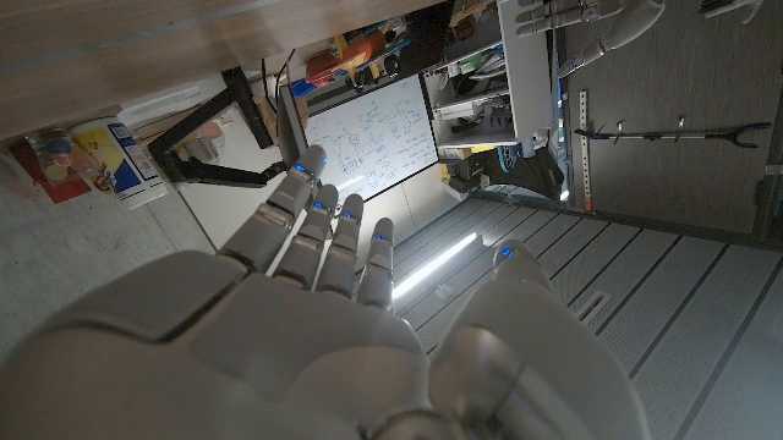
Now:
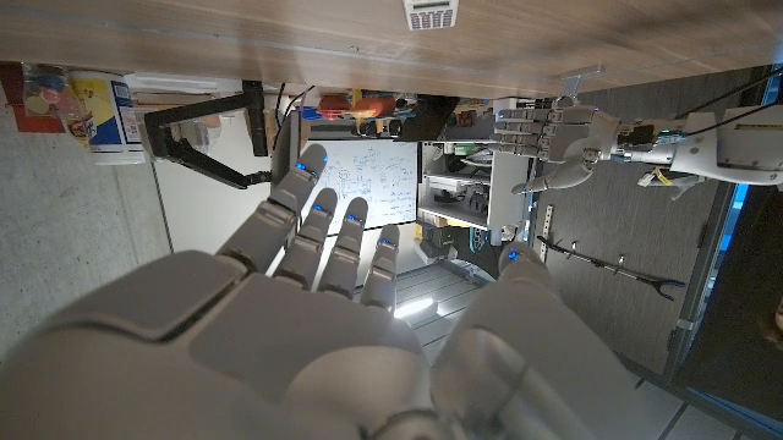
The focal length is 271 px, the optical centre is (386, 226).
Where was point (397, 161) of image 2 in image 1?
[402, 106]
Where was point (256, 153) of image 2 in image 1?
[262, 145]
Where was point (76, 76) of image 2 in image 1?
[76, 132]
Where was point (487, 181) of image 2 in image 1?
[505, 90]
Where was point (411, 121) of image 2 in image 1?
[406, 51]
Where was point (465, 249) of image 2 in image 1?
[497, 172]
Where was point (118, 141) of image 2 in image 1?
[137, 181]
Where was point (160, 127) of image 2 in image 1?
[166, 153]
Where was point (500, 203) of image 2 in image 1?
[525, 108]
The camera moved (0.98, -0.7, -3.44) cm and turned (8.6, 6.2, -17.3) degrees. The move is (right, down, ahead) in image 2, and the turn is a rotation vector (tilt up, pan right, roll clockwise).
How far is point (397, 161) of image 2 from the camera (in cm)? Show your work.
Same point in image 1: (402, 106)
Lens distortion: small, but non-square pixels can throw off triangulation
Estimated depth ~ 243.9 cm
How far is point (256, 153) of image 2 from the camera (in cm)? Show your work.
Same point in image 1: (262, 145)
Lens distortion: small
Without the rotation = (262, 145) rotated by (-8.6, -6.2, 17.3) degrees = (256, 147)
Disparity in y = 147 - 153 = -6 px, too small to triangulate
Estimated depth ~ 70.1 cm
